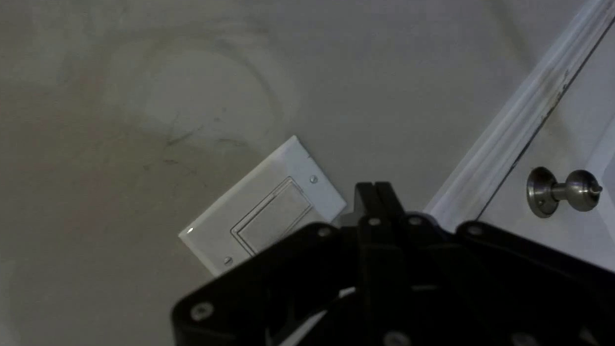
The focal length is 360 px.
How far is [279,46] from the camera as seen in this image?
1.005 ft

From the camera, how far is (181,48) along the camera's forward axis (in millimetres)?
269

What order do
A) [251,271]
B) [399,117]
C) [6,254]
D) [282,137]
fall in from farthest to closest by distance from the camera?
1. [399,117]
2. [282,137]
3. [6,254]
4. [251,271]

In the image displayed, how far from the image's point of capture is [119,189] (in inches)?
9.77

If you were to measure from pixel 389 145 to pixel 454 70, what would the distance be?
13.1 cm

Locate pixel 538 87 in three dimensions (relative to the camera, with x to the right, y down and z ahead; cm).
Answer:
(30.5, -11.3, 47.7)

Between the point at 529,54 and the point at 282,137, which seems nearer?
the point at 282,137

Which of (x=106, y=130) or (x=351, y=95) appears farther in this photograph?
(x=351, y=95)

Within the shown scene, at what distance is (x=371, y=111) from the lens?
34.7cm

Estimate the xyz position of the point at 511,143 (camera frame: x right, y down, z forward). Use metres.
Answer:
(0.251, -0.036, 0.444)

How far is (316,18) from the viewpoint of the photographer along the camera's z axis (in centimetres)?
32.5

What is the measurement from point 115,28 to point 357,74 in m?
0.200

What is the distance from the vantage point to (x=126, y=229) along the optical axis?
0.816 feet

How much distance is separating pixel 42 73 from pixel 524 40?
0.521 meters

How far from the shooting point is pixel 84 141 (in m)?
0.239

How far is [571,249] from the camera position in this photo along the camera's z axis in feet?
1.682

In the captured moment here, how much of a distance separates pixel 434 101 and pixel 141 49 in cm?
28.5

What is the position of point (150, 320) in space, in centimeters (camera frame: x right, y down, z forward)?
(-11.0, 10.3, 25.4)

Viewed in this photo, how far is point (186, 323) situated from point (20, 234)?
20.5 cm

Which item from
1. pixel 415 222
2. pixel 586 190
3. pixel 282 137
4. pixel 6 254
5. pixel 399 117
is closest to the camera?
pixel 415 222

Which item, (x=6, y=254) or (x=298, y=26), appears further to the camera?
(x=298, y=26)

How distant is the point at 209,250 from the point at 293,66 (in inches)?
6.55

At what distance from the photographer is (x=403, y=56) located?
37.0 centimetres
